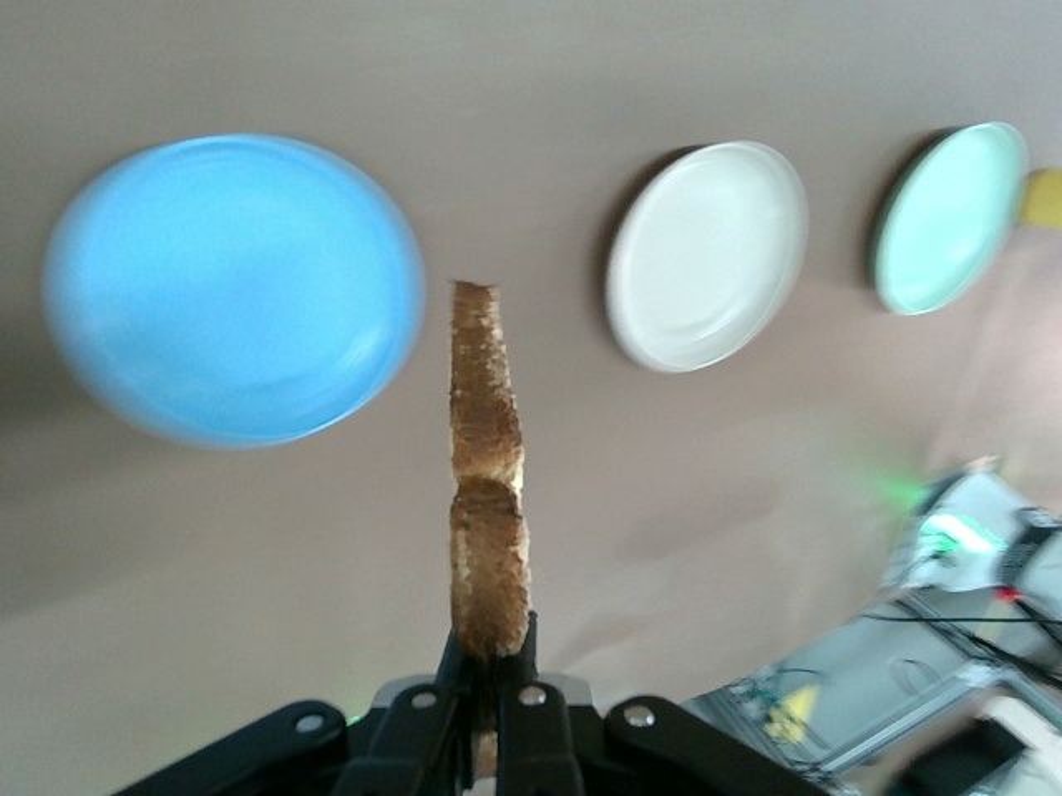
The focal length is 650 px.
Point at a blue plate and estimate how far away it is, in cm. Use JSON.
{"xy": [234, 277], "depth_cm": 40.1}
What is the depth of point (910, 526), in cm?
101.8
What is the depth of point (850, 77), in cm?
55.5
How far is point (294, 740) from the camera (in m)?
0.103
